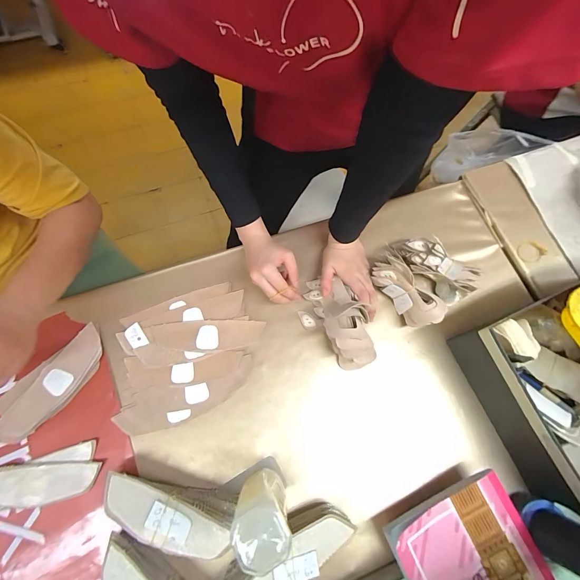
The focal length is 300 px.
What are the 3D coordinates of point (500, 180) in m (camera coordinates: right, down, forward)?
(0.427, -0.223, 0.610)

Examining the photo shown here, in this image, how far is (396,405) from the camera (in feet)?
1.629

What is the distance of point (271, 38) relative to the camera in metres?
0.242

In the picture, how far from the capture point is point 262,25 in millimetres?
230

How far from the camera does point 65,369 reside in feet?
1.498

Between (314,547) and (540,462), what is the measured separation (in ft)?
1.305

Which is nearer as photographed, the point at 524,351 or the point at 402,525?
the point at 402,525

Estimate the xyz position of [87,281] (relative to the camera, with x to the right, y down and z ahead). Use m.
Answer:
(-0.383, -0.015, 0.568)

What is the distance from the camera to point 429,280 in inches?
21.28

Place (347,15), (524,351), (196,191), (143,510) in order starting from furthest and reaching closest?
1. (196,191)
2. (524,351)
3. (143,510)
4. (347,15)

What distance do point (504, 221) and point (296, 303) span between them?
437 millimetres

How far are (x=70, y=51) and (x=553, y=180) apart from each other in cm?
218.5

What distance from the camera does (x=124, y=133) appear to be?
1667mm

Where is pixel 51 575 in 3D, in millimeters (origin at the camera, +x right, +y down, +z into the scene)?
(-306, 367, 386)

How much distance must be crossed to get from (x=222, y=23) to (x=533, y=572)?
0.679m

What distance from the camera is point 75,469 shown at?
1.395ft

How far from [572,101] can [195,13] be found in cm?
95.9

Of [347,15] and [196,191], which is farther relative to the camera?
[196,191]

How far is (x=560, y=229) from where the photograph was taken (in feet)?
1.883

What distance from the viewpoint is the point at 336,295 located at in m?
0.490

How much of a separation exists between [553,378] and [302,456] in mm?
395

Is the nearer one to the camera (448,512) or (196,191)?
(448,512)

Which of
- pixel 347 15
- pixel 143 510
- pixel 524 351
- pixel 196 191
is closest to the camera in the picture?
pixel 347 15
